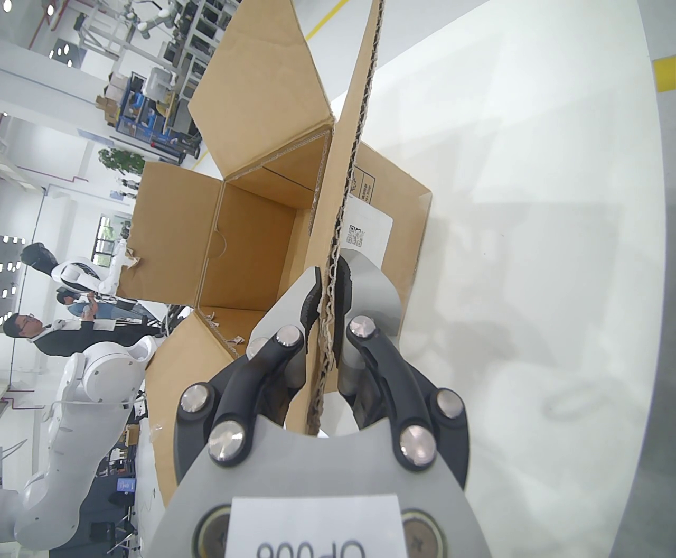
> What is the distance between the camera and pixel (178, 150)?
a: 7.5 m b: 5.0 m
b: 5.0 m
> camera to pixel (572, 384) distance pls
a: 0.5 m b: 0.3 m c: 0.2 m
c: 0.2 m
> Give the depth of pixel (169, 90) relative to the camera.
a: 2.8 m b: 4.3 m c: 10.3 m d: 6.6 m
b: 4.3 m
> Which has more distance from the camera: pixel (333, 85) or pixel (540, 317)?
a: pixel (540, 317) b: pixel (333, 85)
b: pixel (333, 85)
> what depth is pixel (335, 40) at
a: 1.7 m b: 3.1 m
a: 1.7 m
